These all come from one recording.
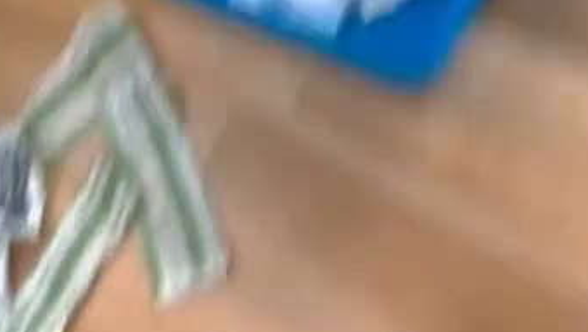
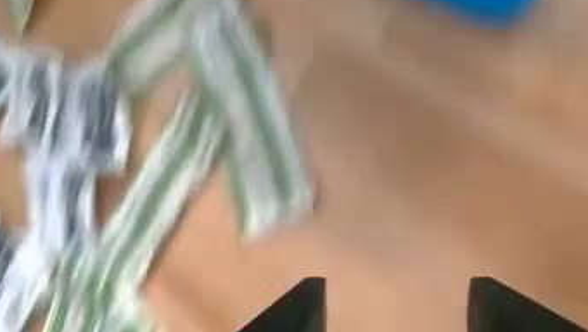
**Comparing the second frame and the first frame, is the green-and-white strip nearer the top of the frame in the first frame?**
no

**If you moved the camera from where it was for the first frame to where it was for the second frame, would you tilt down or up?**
down

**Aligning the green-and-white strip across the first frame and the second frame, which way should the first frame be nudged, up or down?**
up

